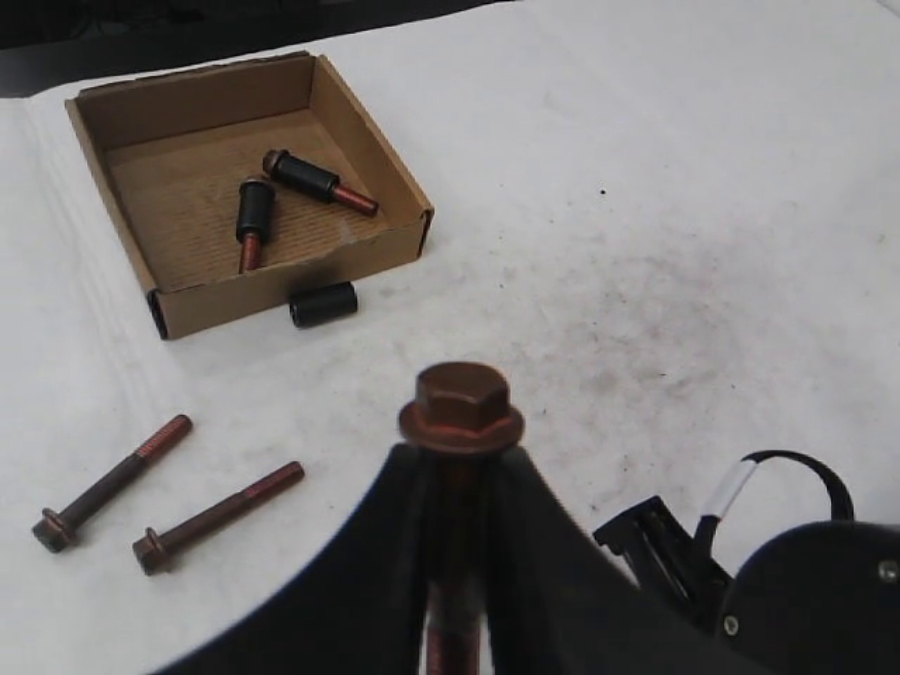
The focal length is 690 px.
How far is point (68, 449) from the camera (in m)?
0.311
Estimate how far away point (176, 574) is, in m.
0.286
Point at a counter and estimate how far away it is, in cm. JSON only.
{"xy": [675, 211], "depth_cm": 47.3}
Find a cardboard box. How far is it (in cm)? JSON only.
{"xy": [267, 281], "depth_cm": 35.2}
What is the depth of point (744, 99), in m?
0.571
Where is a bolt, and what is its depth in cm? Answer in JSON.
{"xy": [460, 408], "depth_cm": 10.7}
